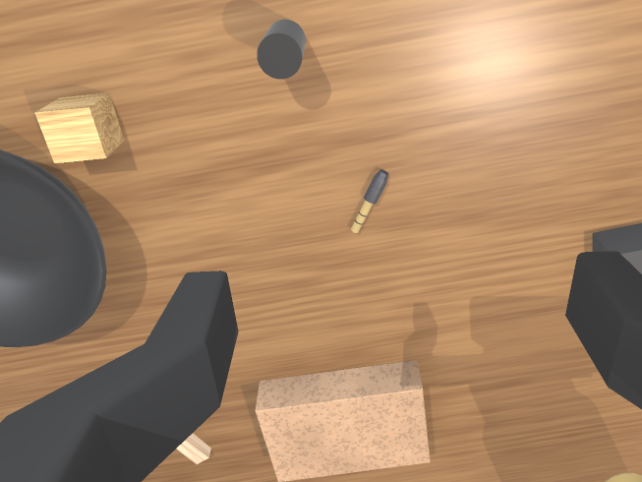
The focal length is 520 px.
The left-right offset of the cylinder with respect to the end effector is 45 mm left.
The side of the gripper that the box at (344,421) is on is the left.
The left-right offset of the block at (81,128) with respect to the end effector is 177 mm left.
